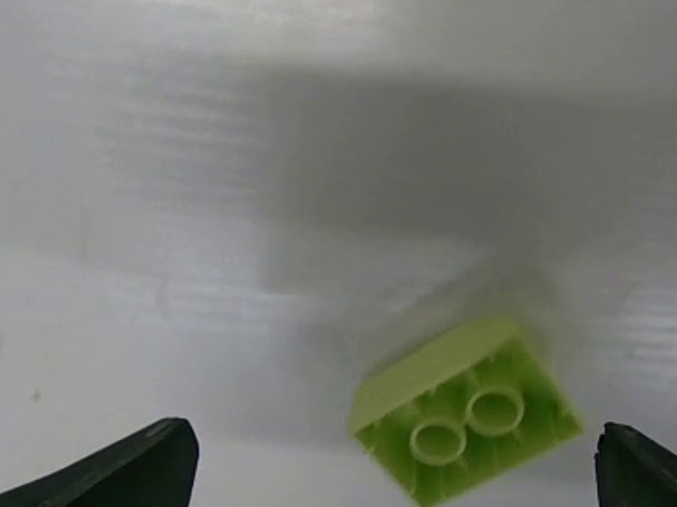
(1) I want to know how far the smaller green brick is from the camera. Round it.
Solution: 0.16 m
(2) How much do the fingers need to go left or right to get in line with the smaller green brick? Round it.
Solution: Right by 0.02 m
